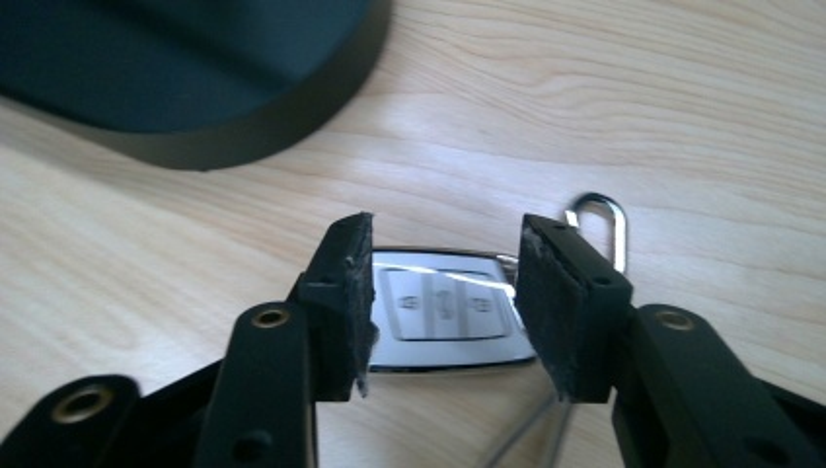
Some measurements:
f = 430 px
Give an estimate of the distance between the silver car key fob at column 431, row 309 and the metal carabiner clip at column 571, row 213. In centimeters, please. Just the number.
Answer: 6.4
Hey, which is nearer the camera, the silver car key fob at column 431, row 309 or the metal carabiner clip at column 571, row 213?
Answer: silver car key fob
